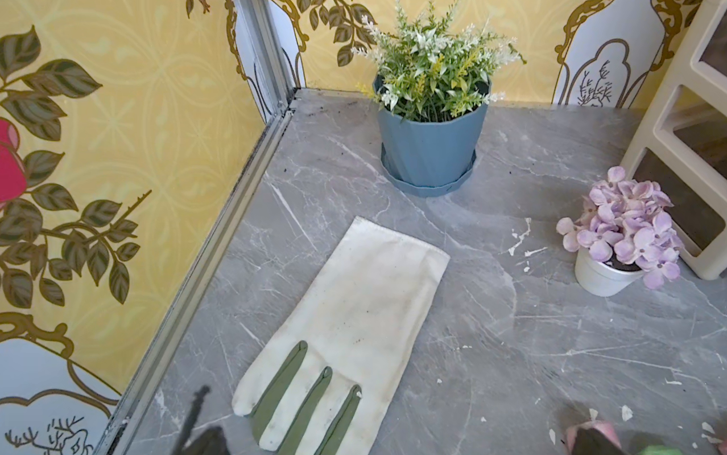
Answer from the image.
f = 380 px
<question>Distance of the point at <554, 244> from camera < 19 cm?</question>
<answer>no</answer>
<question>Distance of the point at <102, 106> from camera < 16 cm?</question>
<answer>no</answer>
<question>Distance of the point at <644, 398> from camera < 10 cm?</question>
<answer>no</answer>
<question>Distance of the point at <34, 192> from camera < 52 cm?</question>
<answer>yes</answer>
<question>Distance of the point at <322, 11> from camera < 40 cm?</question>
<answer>no</answer>
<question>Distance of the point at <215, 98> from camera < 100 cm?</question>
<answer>yes</answer>
